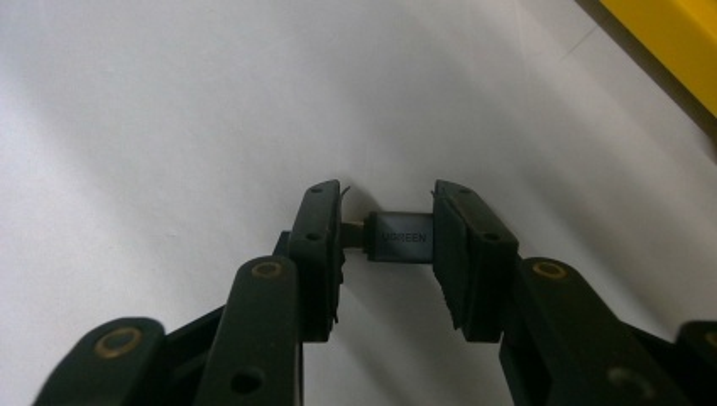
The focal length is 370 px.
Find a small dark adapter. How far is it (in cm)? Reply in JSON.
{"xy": [405, 241], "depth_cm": 9.0}
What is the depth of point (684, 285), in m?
0.109
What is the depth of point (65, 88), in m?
0.116
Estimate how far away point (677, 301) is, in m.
0.109
